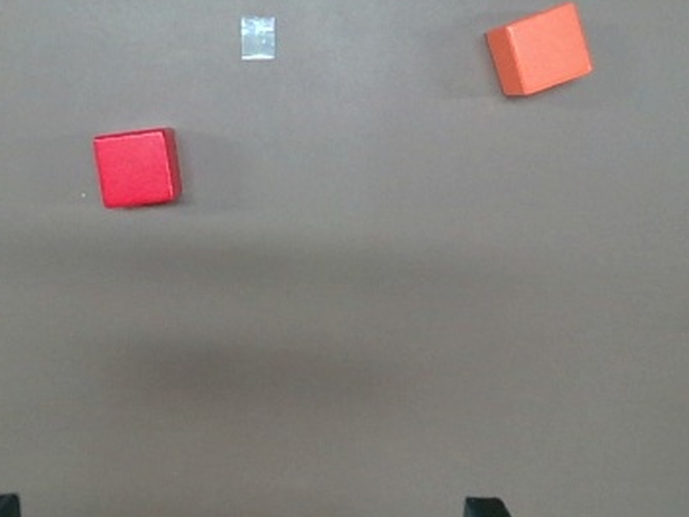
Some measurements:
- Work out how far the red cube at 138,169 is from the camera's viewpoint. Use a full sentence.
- The camera is separated from the red cube at 138,169 by 50.8 cm.
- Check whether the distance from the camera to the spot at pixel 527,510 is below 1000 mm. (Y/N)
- Y.
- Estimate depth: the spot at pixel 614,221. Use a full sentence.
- The distance between the lens and the spot at pixel 614,221 is 59.5 cm.
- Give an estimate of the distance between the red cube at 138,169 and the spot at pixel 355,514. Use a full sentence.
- The direct distance between the red cube at 138,169 and the spot at pixel 355,514 works out to 33.0 cm.
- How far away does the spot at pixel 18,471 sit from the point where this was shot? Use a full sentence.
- Seen from the camera, the spot at pixel 18,471 lies at a depth of 58.4 cm.
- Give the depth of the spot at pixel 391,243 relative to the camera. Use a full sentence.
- In this image, the depth of the spot at pixel 391,243 is roughly 57.8 cm.
